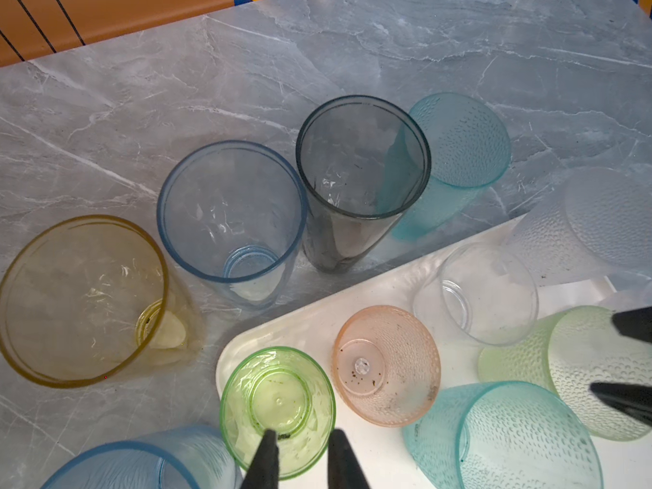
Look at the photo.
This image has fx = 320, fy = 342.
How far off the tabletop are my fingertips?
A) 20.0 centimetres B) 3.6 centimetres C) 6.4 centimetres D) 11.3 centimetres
A

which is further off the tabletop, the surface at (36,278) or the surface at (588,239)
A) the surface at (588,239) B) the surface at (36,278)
B

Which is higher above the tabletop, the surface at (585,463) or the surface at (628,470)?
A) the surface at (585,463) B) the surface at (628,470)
A

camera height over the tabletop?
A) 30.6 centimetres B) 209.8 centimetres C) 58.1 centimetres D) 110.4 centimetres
A

